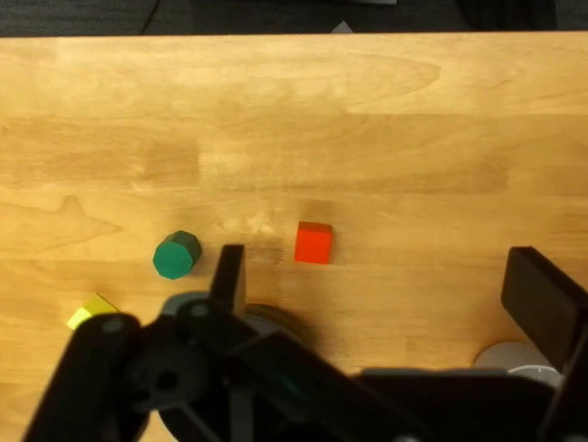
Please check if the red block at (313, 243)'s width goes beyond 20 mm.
Yes.

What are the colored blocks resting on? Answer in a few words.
A wooden tabletop

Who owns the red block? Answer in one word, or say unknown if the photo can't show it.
Unknown

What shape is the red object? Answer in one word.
Cube

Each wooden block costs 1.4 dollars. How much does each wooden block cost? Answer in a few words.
1.4 dollars

